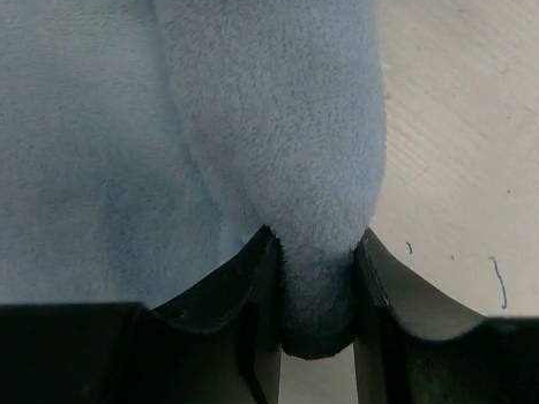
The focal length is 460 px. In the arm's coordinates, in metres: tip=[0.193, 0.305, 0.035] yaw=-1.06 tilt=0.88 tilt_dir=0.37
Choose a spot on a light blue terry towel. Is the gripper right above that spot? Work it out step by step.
Light blue terry towel: at (163, 79)
Spot straight below the gripper: (317, 230)
Offset right in the picture ≈ -0.051 m
Offset up in the picture ≈ 0.050 m
Picture right, in the arm's axes = (cos(yaw), sin(yaw)) = (cos(-1.06), sin(-1.06)) = (0.489, -0.872)
Picture up, in the arm's axes = (-sin(yaw), cos(yaw)) = (0.872, 0.489)
Move = offset right × picture right + offset up × picture up = -0.051 × (0.489, -0.872) + 0.050 × (0.872, 0.489) = (0.019, 0.069) m
Goal = tip + move = (0.193, 0.305) + (0.019, 0.069) = (0.212, 0.374) m
Length of the move = √(0.019² + 0.069²) = 0.072 m
Lined up (within 0.02 m)? 0.072 ≥ 0.02, so no
